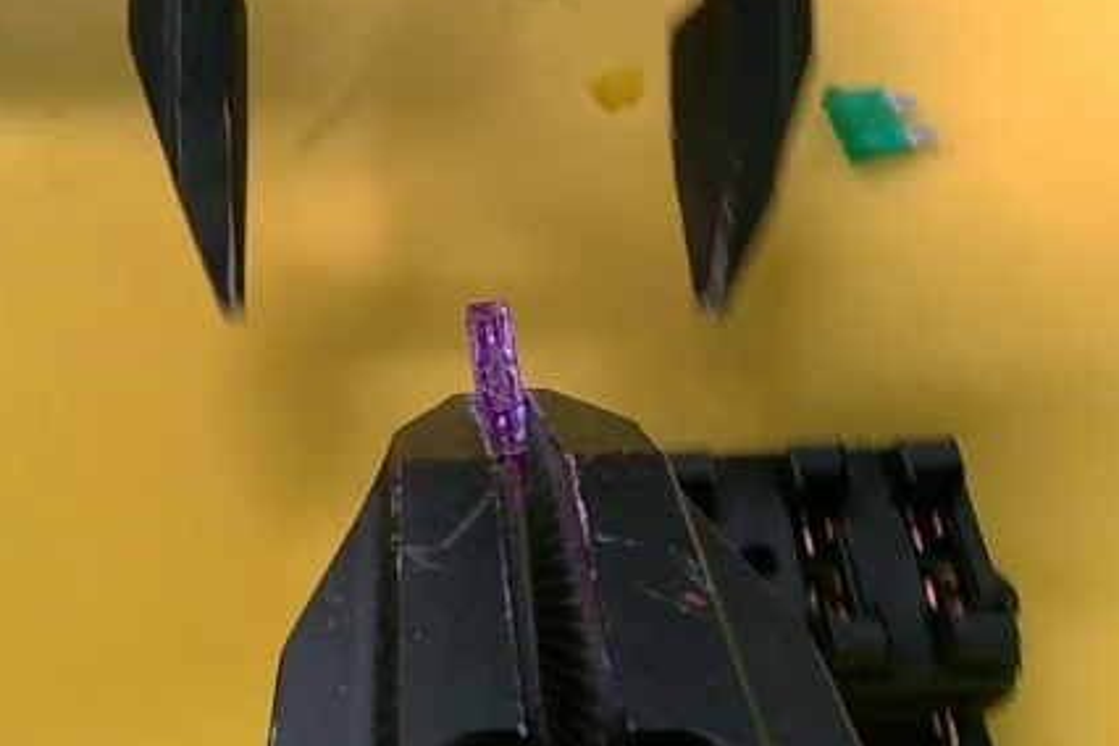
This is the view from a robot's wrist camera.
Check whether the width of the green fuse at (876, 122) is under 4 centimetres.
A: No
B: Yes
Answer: B: Yes
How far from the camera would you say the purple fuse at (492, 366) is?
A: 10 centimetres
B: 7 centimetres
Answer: A: 10 centimetres
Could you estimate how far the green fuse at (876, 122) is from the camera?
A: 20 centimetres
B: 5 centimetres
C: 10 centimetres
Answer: A: 20 centimetres
